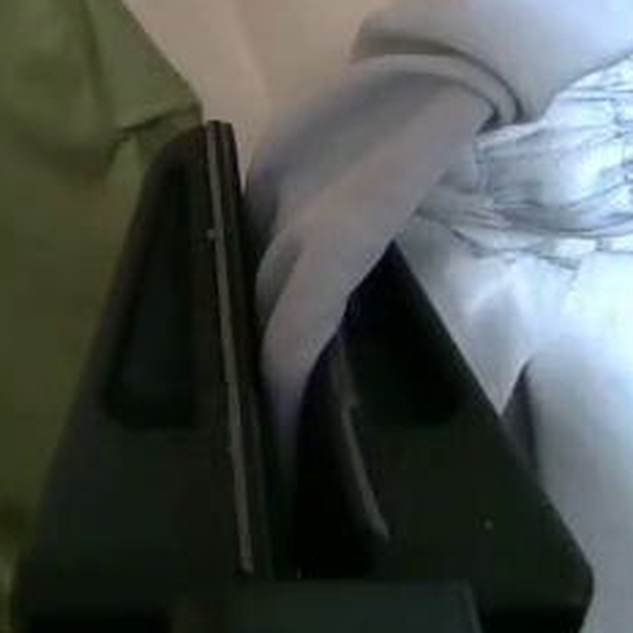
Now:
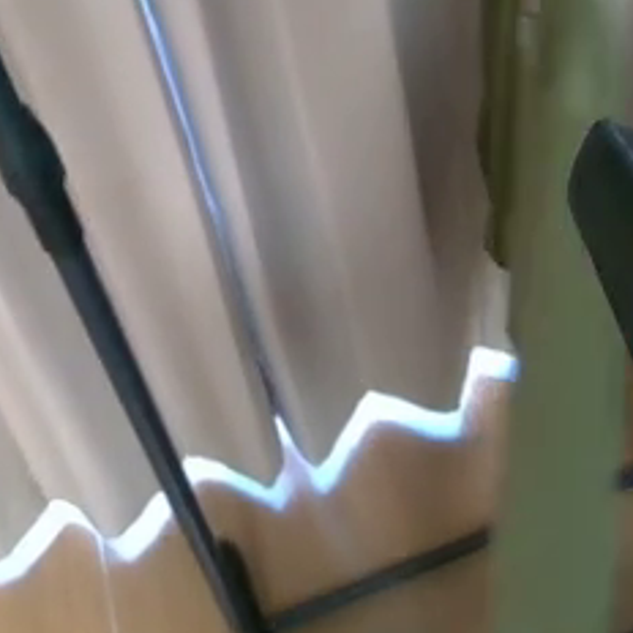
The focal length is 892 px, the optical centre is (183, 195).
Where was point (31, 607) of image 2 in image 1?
out of view
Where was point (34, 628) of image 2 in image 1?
out of view
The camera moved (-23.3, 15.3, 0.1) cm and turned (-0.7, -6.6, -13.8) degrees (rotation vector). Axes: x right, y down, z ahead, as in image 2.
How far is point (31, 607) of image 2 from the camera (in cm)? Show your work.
In image 1: out of view, so can't triangulate
Estimated depth ≈ 107.8 cm
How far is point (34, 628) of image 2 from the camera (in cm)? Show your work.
In image 1: out of view, so can't triangulate
Estimated depth ≈ 106.9 cm
